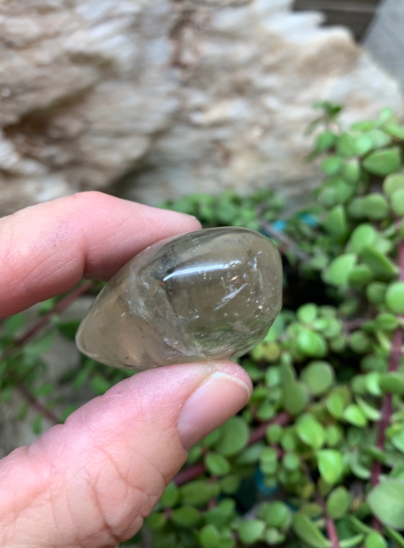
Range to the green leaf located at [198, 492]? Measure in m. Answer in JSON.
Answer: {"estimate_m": 0.164}
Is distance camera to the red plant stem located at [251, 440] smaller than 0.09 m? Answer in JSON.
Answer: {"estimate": false}
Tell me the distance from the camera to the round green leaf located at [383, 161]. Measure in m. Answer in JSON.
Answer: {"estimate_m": 0.175}
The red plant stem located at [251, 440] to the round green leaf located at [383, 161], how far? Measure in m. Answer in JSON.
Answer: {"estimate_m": 0.103}
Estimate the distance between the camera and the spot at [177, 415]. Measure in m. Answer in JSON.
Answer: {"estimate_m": 0.141}
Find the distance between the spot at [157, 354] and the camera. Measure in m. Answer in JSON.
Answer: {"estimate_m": 0.148}
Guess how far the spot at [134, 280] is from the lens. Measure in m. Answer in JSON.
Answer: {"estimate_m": 0.147}
